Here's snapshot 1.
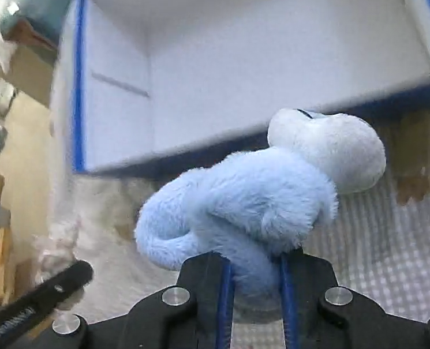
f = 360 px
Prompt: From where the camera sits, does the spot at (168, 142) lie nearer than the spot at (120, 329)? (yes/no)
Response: no

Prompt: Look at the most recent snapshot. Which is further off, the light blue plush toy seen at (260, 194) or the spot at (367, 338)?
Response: the light blue plush toy seen at (260, 194)

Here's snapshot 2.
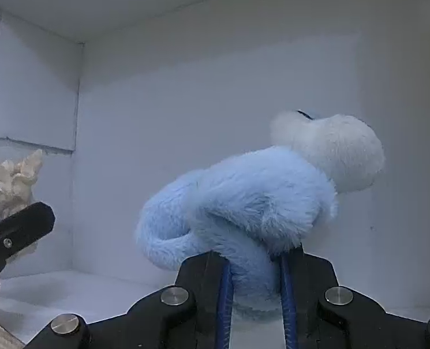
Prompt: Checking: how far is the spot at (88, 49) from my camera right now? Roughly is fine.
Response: 31 centimeters

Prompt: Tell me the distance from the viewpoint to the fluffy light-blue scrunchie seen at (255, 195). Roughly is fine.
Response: 9 centimeters

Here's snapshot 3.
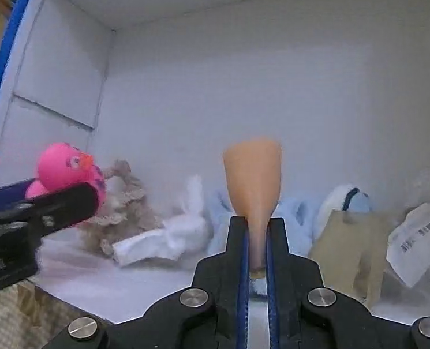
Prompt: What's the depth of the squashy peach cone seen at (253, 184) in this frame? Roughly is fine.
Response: 13 centimeters

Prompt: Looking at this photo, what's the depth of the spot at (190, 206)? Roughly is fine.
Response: 24 centimeters

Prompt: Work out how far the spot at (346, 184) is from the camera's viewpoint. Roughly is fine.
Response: 20 centimeters

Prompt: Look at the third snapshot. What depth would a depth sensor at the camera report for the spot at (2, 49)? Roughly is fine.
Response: 24 centimeters

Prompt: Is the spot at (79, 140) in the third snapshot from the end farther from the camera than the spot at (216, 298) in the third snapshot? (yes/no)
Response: yes

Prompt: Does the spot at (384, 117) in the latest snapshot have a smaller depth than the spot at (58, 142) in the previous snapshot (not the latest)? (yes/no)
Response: yes

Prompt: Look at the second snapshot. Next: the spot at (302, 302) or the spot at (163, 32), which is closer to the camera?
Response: the spot at (302, 302)

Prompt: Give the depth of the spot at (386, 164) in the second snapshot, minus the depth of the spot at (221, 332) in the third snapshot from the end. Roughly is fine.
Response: 10 centimeters

